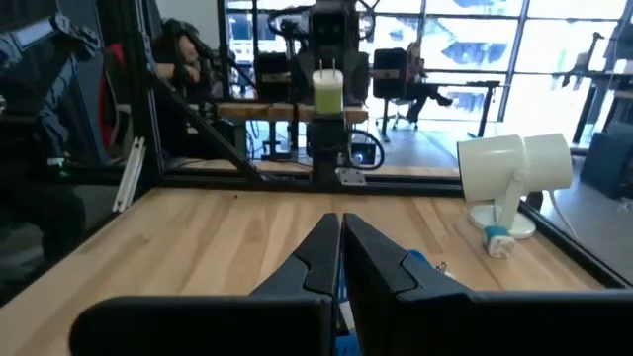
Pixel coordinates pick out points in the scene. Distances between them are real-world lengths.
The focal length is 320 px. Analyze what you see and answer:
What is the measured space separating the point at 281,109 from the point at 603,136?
2.959 m

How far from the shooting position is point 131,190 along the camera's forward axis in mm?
600

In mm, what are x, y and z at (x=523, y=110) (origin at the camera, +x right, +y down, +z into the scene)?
(2502, -774, 3820)

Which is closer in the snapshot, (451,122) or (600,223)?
(600,223)

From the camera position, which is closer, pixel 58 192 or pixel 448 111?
pixel 58 192

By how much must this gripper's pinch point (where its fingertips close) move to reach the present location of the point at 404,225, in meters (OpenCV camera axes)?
(0.142, 0.069, 0.441)

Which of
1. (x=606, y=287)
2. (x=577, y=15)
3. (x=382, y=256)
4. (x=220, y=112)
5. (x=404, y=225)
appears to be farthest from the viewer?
(x=577, y=15)

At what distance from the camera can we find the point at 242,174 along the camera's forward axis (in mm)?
681

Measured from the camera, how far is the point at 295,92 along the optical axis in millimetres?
405

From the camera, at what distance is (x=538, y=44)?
366.9cm

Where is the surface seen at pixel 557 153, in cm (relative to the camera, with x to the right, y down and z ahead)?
(36.0, -3.1, 47.3)

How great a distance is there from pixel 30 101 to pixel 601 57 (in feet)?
14.199

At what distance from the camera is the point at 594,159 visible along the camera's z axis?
9.431ft

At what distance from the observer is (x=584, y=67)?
3246 millimetres

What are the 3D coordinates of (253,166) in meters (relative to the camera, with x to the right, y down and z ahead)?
(-0.128, -0.017, 0.676)

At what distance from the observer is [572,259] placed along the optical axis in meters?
0.467

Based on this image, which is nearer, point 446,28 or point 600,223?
point 600,223

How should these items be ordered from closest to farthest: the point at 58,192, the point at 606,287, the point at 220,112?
the point at 606,287, the point at 58,192, the point at 220,112

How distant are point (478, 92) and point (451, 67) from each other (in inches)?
17.45

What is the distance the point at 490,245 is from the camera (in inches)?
18.38

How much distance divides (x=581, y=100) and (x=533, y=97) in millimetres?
507

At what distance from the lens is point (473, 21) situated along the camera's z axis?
3759 mm

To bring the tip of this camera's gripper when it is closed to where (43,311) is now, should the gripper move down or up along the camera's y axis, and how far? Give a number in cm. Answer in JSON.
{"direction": "down", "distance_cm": 13.1}

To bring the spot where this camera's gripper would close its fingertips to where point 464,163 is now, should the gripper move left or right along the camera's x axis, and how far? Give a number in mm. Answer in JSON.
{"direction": "right", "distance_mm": 231}

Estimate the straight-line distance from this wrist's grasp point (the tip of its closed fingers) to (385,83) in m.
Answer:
0.340

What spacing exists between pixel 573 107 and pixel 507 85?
72.1cm

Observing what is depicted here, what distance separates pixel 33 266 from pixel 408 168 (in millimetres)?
724
